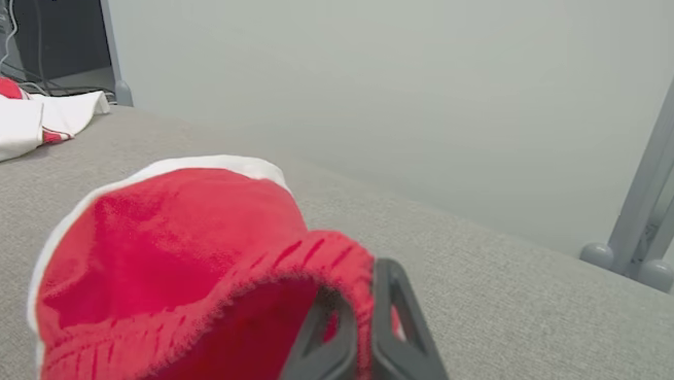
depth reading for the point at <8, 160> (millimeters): 461
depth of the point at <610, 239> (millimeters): 625
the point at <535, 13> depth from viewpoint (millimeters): 589
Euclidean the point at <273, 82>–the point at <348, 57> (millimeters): 159
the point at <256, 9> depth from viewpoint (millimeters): 822
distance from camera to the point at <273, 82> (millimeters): 855
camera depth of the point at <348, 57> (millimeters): 754
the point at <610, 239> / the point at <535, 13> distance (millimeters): 293
